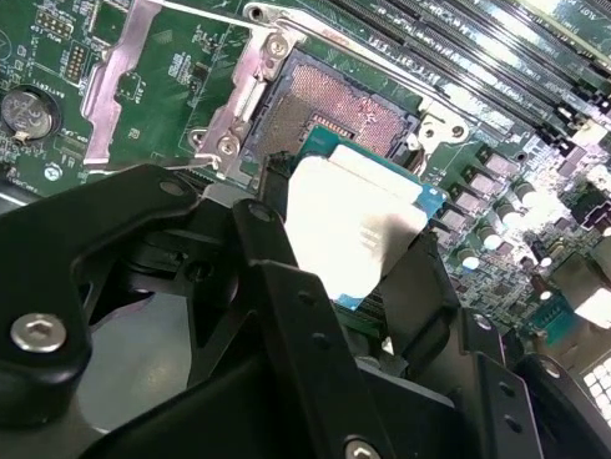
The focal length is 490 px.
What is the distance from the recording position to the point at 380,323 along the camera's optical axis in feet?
0.864

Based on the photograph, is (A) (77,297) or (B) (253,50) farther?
(B) (253,50)

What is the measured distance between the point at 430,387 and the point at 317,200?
6.3cm

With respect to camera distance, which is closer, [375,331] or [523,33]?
[523,33]

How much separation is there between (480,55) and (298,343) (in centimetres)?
15.7

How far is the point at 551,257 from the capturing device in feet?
0.781

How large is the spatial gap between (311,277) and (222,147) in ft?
0.411

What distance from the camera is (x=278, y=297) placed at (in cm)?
8.5

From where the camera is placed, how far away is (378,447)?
0.210 ft

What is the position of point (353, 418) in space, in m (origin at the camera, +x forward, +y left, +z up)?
(0.067, -0.007, -0.026)

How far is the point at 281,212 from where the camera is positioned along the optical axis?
12.8cm

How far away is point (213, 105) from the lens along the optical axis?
0.672 feet

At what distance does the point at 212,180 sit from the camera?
22.4 centimetres

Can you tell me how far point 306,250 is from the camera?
0.150 meters

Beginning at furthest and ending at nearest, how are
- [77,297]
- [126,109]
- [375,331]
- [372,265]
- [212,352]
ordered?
1. [375,331]
2. [126,109]
3. [372,265]
4. [212,352]
5. [77,297]

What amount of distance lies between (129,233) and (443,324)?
0.075m

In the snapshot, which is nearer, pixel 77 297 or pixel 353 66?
pixel 77 297

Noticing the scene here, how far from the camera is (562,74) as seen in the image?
19.2 cm

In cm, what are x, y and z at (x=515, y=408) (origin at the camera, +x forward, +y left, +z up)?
(8.7, -3.8, -3.2)

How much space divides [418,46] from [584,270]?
133 millimetres

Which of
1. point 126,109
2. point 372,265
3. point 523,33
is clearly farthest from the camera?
point 126,109

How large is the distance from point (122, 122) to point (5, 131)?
0.171ft

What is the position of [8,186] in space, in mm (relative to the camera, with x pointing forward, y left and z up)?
(225, 136, 20)
